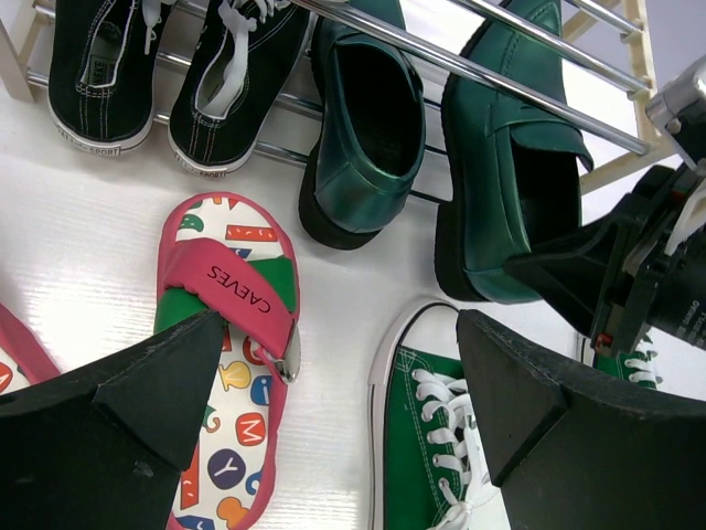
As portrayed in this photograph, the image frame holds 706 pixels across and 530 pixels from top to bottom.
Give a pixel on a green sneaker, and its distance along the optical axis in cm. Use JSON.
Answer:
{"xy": [429, 442], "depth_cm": 34.1}

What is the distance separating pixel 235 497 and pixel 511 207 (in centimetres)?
28.2

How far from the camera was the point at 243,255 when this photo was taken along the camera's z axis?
0.341 meters

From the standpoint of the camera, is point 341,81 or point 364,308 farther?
point 364,308

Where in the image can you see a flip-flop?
(226, 364)

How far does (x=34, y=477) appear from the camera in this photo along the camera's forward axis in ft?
0.211

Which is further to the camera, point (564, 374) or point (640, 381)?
point (640, 381)

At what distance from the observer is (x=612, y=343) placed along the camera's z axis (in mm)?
242

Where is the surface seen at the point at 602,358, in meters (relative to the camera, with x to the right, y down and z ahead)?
(0.272, 0.096, 0.472)

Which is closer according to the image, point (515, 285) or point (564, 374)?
point (564, 374)

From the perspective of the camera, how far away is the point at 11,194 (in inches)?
12.32

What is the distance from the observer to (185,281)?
0.886 ft

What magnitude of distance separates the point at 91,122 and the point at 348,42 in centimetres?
18.9

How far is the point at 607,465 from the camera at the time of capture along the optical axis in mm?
63

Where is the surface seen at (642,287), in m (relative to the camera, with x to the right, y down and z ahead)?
(0.138, 0.008, 0.205)

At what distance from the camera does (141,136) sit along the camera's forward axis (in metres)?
0.317

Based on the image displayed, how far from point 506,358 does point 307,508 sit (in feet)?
1.001

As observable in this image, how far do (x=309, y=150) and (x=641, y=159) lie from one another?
283 mm

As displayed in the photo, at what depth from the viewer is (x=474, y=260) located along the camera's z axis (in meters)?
0.344
